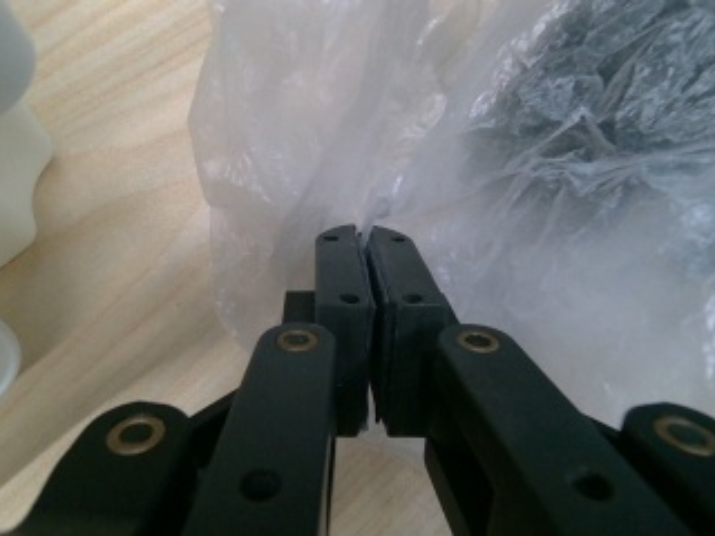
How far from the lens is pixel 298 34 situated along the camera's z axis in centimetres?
11.6

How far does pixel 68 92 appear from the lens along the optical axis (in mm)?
120

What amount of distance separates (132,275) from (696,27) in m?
0.151

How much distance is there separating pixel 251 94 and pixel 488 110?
0.055 m

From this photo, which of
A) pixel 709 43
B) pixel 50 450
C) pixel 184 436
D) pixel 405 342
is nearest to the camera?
pixel 184 436

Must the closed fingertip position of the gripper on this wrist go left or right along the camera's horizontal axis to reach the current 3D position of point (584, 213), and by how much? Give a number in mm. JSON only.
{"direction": "right", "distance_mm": 50}

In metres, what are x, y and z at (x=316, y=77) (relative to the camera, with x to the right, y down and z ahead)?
(-0.010, -0.045, 0.115)

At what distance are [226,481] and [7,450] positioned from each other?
8.3cm

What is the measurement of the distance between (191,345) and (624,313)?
9.9cm

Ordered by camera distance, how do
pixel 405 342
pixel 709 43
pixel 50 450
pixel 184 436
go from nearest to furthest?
1. pixel 184 436
2. pixel 405 342
3. pixel 50 450
4. pixel 709 43

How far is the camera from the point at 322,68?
0.115m

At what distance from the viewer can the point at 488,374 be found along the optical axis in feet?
0.221

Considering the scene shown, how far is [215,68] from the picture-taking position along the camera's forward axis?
0.120m

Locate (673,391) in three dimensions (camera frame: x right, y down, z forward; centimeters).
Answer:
(6.8, 2.7, 10.9)

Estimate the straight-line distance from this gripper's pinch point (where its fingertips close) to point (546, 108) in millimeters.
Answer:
62

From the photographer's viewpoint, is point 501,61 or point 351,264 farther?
point 501,61

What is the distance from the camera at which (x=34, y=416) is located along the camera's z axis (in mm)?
103

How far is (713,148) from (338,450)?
0.116 m

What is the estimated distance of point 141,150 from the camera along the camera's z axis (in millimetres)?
120

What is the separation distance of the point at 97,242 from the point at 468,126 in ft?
0.302

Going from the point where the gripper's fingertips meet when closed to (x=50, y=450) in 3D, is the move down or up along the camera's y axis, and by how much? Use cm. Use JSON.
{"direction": "down", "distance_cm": 3.3}

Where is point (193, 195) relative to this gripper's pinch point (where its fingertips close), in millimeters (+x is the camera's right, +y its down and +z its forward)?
(-43, -25, 4)

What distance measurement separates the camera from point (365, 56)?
11.5 cm

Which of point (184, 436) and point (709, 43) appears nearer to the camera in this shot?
point (184, 436)

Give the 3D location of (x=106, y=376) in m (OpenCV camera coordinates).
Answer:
(-0.058, 0.025, 0.107)

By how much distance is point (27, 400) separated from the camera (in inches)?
4.08

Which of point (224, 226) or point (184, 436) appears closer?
point (184, 436)
